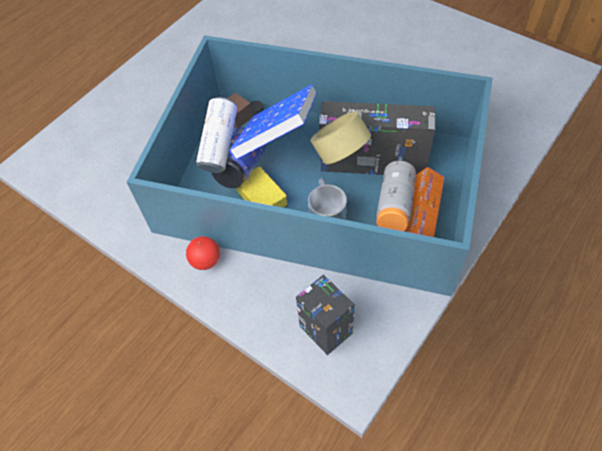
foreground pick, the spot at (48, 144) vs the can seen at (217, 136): The can seen at (217, 136).
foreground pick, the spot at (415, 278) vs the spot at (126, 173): The spot at (415, 278).
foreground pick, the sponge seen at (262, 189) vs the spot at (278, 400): The sponge seen at (262, 189).
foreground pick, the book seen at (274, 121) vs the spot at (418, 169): The book seen at (274, 121).
